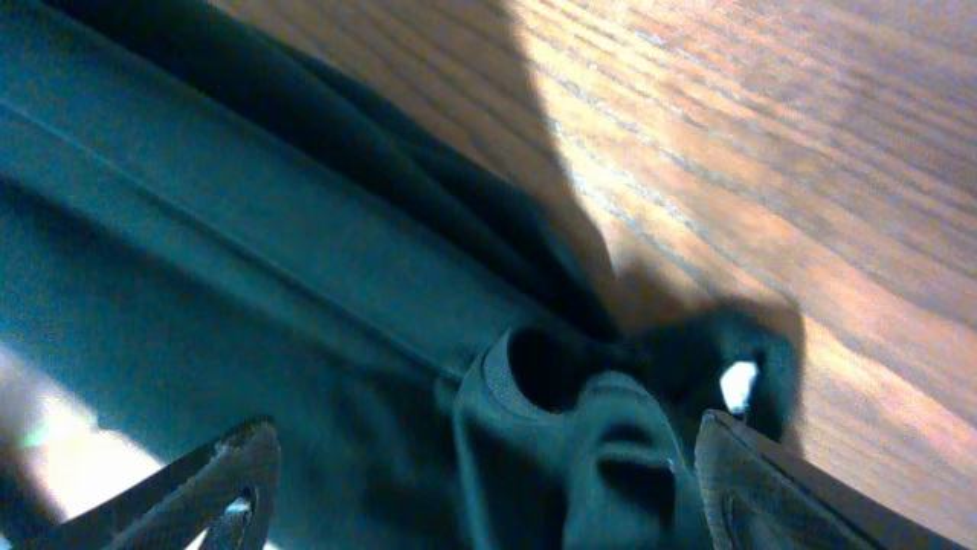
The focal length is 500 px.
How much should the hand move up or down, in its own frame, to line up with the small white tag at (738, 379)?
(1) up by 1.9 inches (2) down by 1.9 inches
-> 2
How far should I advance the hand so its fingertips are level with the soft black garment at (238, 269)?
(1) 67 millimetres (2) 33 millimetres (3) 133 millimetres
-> 3
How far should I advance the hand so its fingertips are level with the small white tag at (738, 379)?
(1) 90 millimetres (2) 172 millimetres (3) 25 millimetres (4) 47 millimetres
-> 1
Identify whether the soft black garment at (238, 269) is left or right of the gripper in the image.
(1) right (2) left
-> 2
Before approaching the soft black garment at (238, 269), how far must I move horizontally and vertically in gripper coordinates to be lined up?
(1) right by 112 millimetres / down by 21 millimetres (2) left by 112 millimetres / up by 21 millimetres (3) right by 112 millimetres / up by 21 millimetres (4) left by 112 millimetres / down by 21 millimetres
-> 4
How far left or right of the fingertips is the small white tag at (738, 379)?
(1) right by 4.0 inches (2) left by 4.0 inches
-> 1
